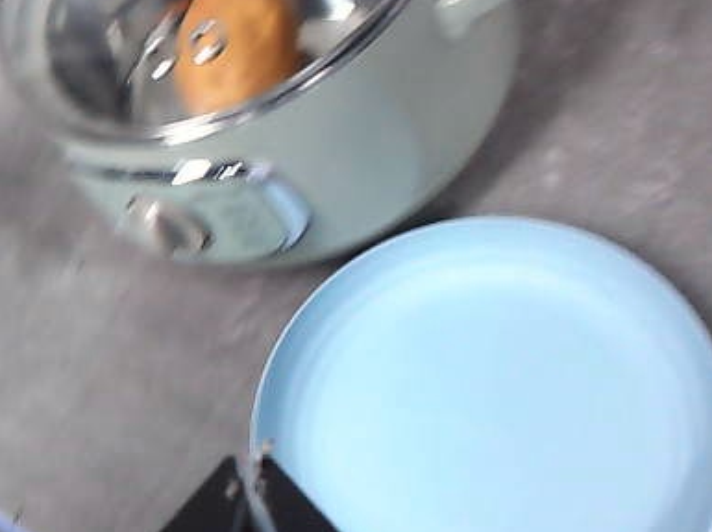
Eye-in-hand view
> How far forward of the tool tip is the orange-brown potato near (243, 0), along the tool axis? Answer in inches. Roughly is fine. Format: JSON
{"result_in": 13}
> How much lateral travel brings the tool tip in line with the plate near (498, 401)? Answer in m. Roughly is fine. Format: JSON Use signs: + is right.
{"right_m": 0.11}
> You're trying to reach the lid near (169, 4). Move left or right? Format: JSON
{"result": "left"}
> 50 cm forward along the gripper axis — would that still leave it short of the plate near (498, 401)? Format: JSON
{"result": false}
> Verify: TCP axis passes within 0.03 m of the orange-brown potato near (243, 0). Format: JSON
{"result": false}
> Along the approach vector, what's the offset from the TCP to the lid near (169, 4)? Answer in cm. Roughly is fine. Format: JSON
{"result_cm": 41}
